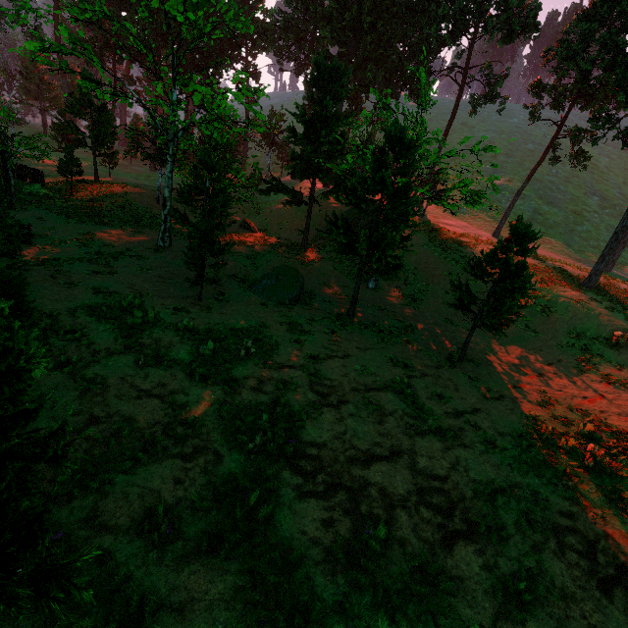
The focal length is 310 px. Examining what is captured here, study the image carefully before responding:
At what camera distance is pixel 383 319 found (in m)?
16.7

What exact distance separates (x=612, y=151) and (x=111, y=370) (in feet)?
333

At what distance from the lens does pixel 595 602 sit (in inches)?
223

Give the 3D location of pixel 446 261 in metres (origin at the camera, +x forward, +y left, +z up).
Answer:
(23.91, -10.12, 4.00)

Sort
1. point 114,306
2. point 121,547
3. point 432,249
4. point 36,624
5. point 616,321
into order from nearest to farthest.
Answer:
point 36,624 → point 121,547 → point 114,306 → point 616,321 → point 432,249

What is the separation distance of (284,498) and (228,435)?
2.07 meters

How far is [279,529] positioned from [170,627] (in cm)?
200

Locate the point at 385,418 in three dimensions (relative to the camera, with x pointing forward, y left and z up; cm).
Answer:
(923, -209, -307)

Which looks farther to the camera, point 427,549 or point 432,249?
point 432,249

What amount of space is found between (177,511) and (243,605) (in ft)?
6.31

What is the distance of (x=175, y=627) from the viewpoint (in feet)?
13.8

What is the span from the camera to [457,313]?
66.7 feet

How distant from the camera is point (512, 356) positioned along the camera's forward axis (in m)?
16.0

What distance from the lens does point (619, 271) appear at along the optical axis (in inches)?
1314

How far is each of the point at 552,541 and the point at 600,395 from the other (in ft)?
30.5

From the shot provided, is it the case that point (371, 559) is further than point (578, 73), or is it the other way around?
point (578, 73)

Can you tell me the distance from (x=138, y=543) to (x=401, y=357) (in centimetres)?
1049

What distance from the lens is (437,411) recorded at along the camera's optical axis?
10.1 m

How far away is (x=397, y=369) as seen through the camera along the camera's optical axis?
39.7 feet

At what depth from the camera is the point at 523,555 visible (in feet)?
20.2

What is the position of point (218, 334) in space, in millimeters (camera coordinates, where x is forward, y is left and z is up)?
(11641, 3547, -746)

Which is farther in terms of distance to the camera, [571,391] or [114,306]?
[571,391]

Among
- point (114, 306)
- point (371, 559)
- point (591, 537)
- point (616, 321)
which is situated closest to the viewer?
point (371, 559)
